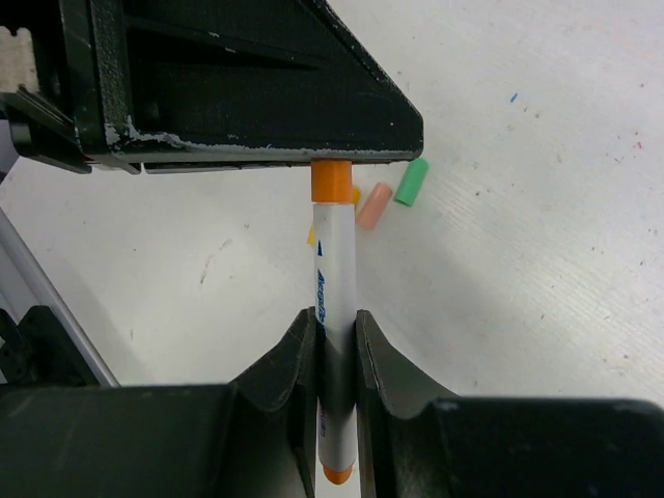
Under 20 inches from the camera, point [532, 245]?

Yes

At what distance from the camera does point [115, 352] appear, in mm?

Approximately 331 millimeters

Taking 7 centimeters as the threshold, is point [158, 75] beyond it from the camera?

Yes

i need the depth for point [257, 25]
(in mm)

Approximately 93 millimeters

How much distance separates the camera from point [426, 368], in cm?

Approximately 25 centimeters

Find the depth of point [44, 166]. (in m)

Approximately 0.39 meters

